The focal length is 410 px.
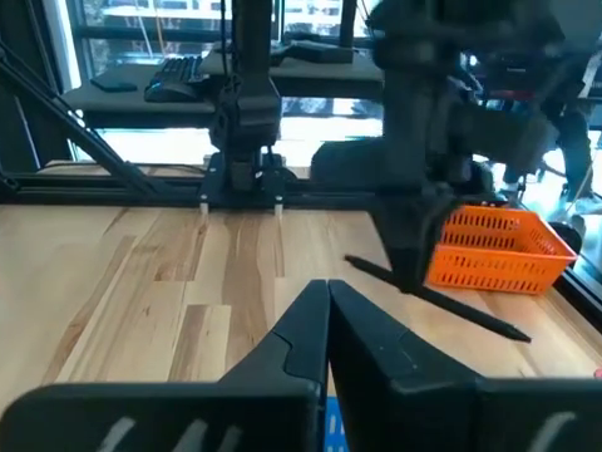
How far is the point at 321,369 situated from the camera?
6.2cm

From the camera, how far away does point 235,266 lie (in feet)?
1.53

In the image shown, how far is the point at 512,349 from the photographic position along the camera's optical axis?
37.6 centimetres

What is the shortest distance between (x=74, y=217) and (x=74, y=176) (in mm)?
102

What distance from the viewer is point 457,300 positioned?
43.2cm

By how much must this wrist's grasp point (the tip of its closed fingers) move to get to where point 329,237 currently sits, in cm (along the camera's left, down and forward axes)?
(-2.9, -0.3, 42.9)

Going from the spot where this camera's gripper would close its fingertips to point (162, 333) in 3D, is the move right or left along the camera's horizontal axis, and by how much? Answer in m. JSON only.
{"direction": "left", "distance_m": 0.135}

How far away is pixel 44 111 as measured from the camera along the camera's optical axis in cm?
52.1

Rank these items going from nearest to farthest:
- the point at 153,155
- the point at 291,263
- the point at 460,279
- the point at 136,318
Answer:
the point at 136,318, the point at 460,279, the point at 291,263, the point at 153,155

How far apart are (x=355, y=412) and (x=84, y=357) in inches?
13.06

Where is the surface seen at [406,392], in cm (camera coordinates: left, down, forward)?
(-1.4, 2.2, 5.5)

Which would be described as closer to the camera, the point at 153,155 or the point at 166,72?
the point at 153,155

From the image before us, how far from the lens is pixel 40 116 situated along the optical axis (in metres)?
0.52

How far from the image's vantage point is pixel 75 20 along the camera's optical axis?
318.4cm

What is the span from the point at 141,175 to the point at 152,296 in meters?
0.24

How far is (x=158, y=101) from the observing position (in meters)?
0.91

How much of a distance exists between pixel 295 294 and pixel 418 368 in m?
0.37

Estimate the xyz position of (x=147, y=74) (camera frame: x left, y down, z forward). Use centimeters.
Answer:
(42.5, -41.8, 111.0)

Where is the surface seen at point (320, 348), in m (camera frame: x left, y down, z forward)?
(-0.003, 0.020, 0.068)

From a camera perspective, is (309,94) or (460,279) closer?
(460,279)

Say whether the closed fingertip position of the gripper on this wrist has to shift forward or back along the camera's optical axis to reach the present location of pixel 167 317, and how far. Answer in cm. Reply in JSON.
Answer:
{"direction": "forward", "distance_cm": 27.6}

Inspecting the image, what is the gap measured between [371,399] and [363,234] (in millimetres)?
489

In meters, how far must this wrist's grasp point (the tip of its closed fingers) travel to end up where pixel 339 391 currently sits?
0.03

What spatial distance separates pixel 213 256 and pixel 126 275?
10.0cm

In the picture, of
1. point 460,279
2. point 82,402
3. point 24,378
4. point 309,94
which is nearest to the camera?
point 82,402

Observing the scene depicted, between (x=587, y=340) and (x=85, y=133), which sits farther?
(x=85, y=133)

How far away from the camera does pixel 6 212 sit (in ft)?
1.78
